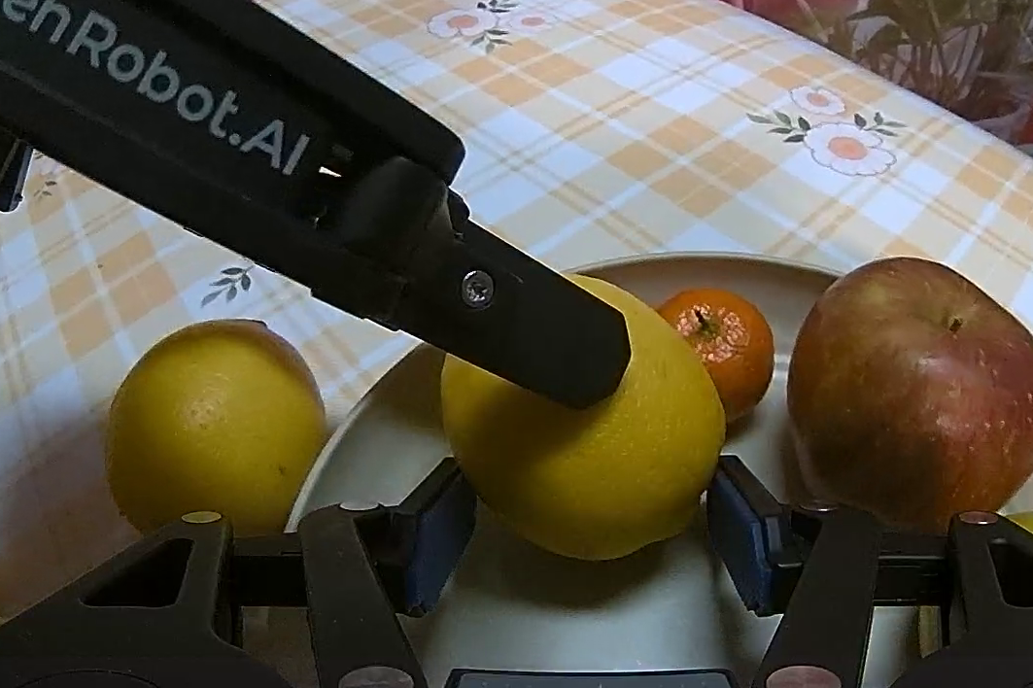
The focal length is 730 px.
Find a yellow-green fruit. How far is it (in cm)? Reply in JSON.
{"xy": [605, 480], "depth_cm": 12.0}
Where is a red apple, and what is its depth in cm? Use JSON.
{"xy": [918, 393], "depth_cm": 13.2}
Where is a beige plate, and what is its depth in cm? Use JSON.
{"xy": [519, 607], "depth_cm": 15.6}
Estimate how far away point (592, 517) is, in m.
0.12
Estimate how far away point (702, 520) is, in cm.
16.9
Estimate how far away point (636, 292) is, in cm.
19.6
